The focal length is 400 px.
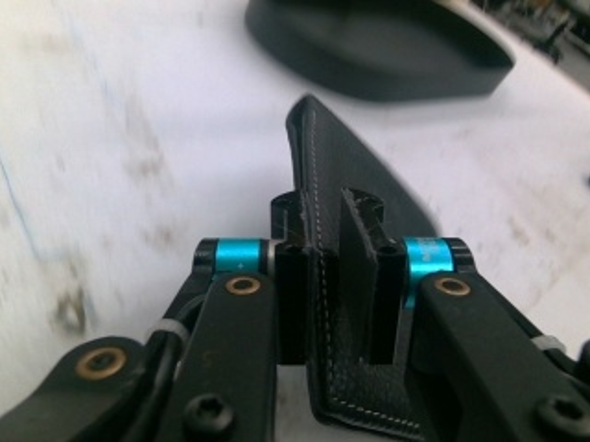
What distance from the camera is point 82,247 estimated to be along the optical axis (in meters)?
0.142

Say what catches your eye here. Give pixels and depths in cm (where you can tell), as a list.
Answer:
- tray (377,46): 37.6 cm
- wallet (340,185)

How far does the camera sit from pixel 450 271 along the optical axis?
0.079 meters

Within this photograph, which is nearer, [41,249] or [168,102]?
[41,249]

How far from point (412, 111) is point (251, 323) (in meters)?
0.285

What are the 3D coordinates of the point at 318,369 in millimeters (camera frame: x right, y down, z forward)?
(5, 34, 91)

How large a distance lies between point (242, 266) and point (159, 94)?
0.523 feet

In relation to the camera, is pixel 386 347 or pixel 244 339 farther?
pixel 386 347

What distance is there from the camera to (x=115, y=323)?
0.425ft

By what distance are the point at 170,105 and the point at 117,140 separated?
0.041m

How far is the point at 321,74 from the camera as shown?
0.885 feet

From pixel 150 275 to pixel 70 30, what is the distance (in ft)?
0.543

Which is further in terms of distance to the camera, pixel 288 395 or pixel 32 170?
pixel 32 170

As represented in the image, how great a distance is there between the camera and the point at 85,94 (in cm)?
19.2

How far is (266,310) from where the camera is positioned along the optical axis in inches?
2.64

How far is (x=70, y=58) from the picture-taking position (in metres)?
0.205

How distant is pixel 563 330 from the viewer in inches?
8.32

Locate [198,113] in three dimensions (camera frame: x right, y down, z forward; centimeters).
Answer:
(-5.2, -5.8, 21.4)
